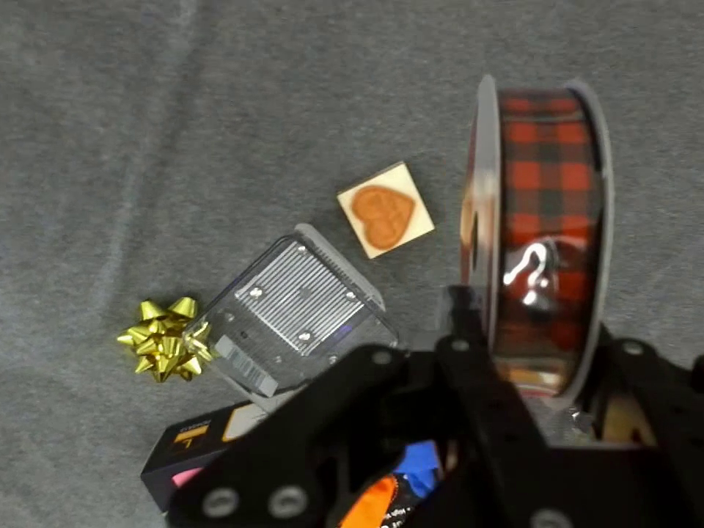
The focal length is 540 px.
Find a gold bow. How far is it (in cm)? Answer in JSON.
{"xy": [153, 339], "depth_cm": 38.3}
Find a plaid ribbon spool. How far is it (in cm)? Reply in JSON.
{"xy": [534, 257], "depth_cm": 13.0}
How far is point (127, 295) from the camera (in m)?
0.394
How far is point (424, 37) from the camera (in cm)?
34.9
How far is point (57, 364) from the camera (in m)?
0.409
